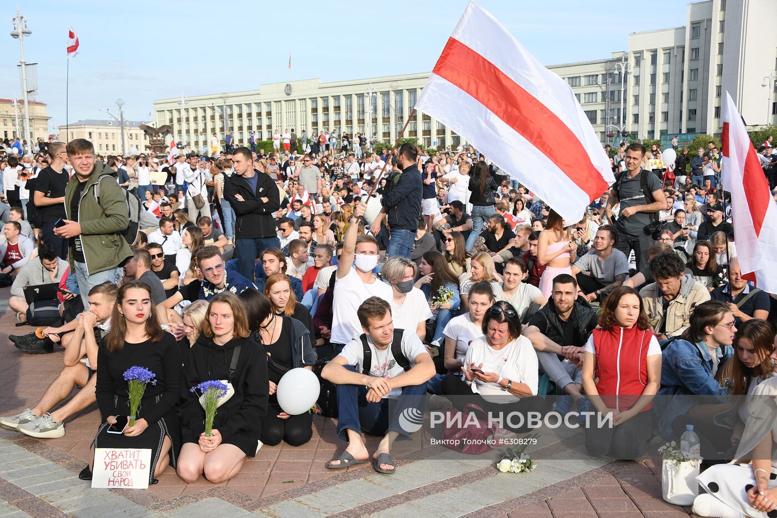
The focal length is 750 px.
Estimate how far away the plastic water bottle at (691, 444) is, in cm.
469.5
